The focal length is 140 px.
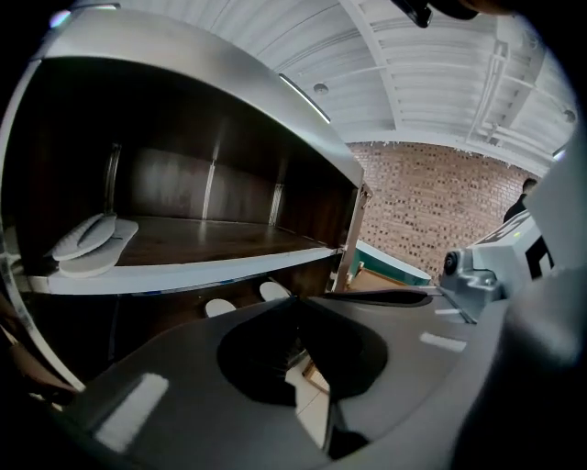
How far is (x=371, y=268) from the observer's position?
1471 mm

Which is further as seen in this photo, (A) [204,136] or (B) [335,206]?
(B) [335,206]

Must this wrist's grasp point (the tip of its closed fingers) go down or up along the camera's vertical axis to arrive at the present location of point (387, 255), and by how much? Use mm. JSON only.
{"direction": "down", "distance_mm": 310}

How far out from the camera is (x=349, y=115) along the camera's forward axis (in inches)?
80.77

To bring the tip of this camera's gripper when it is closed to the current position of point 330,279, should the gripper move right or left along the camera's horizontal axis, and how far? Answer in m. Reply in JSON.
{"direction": "right", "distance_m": 0.135}

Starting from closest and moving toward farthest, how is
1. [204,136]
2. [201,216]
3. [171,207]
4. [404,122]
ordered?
[204,136]
[171,207]
[201,216]
[404,122]

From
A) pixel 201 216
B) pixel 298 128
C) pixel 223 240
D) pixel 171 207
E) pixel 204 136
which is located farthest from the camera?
pixel 201 216

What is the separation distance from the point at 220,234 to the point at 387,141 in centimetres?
282.0

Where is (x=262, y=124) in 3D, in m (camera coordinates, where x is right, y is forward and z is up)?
(-0.048, 0.176, 0.163)

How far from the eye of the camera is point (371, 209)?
2.095 metres

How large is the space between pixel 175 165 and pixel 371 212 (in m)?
2.419

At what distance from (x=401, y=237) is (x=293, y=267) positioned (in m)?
1.976

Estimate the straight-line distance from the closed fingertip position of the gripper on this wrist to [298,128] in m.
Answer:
0.233

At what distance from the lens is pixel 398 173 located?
1795mm

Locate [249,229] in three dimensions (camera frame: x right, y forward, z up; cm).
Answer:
(-17.0, 51.3, 0.9)

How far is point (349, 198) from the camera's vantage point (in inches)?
18.56

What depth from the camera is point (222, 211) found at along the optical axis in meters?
0.539

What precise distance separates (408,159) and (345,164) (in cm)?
235.5

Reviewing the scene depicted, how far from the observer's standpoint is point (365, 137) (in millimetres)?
2107

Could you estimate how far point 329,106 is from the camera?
6.461 feet

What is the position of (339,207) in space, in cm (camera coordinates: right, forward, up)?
(17.1, 50.1, 8.8)

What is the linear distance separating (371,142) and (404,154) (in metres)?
0.618

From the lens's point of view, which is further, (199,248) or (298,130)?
(199,248)

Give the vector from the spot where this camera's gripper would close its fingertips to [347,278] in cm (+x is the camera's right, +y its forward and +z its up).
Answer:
(18.5, 36.1, -12.0)

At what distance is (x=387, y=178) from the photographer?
75.40 inches

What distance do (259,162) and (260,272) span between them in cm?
33.0

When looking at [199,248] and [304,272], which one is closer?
[199,248]
